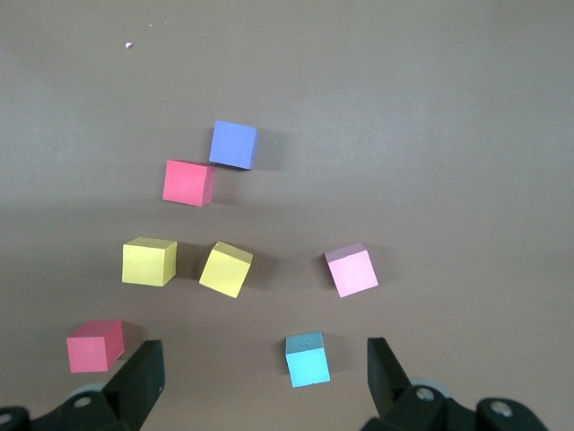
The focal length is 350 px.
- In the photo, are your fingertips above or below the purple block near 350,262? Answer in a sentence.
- In the photo, the fingertips are below the purple block near 350,262.
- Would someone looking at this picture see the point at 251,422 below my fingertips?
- Yes.
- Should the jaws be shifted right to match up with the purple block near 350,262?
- yes
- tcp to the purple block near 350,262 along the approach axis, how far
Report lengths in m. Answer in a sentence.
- The forward offset of the purple block near 350,262 from the gripper's fingertips along the gripper's axis is 0.358 m.
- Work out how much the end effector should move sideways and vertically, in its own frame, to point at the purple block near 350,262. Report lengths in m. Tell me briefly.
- It's 0.107 m right and 0.051 m down.
